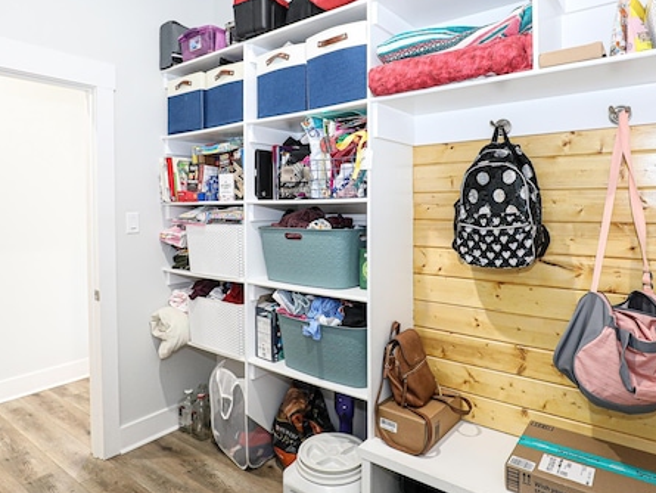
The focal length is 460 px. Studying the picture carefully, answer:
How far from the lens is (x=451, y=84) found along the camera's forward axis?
5.02 ft

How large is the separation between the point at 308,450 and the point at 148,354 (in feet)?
3.89

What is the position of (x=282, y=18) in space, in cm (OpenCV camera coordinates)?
(-22, -108, 214)

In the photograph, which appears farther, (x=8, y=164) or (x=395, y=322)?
(x=8, y=164)

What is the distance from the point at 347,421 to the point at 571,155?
152 cm

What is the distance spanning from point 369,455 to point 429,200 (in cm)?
103

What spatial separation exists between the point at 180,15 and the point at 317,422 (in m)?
2.40

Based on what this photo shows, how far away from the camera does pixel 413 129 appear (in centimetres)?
198

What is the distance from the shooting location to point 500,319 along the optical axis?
1.82m

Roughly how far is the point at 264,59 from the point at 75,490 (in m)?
2.19

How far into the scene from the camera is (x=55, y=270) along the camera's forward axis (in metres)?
3.59

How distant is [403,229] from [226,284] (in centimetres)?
112

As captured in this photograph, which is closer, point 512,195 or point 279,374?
point 512,195

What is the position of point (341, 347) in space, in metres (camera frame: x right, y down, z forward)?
(0.06, 0.41, 1.91)

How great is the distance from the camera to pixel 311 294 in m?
2.07

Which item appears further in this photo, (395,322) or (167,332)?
(167,332)

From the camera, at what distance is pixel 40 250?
3488 mm

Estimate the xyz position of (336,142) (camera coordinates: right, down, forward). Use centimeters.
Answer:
(4, -45, 196)

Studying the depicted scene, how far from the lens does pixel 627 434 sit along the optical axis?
1.59m

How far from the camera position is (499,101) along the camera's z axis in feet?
5.62

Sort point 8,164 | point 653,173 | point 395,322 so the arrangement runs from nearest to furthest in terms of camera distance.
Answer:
point 653,173 → point 395,322 → point 8,164

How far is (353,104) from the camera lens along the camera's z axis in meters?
1.80

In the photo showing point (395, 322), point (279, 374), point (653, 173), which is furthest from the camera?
point (279, 374)
